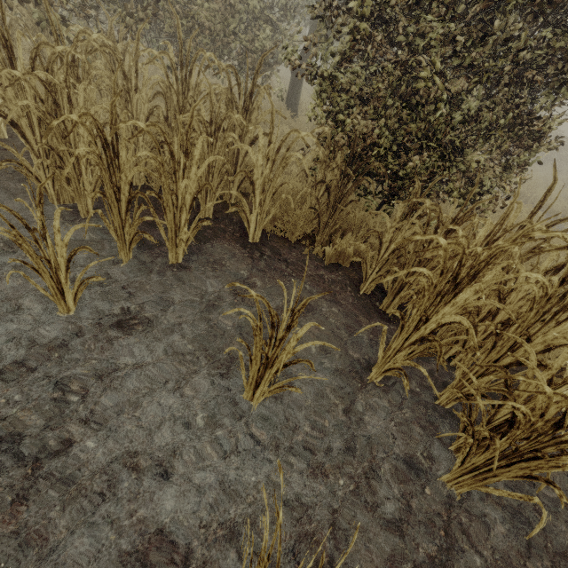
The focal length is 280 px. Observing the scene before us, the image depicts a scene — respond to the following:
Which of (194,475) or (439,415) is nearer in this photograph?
(194,475)

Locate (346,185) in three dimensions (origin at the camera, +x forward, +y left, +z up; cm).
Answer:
(374, -82, 129)

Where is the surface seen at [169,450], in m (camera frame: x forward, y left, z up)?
(1.90, 0.77, -1.12)

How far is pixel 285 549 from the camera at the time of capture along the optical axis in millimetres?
1686

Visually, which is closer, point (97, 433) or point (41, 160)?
point (97, 433)

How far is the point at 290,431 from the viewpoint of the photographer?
220 cm

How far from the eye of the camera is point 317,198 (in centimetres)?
400

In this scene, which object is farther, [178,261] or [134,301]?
[178,261]

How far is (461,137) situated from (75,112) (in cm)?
453

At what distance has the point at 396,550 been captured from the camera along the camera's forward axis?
5.97 feet

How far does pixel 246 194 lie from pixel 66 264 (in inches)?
131

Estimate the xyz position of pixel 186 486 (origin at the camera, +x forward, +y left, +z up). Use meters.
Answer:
(1.79, 0.61, -1.28)

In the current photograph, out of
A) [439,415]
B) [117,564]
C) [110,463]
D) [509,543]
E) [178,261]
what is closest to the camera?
[117,564]

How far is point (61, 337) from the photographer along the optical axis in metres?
2.27

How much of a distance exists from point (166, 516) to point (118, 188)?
2477mm

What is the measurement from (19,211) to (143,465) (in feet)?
10.4

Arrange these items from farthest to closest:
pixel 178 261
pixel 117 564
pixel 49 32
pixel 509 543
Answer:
pixel 49 32 → pixel 178 261 → pixel 509 543 → pixel 117 564

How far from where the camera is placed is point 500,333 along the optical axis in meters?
2.05

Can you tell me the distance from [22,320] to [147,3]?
692cm

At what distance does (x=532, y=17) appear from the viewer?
2732 millimetres

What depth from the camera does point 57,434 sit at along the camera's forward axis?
1809mm

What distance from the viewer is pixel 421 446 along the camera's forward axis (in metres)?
2.38

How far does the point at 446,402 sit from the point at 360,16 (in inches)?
151
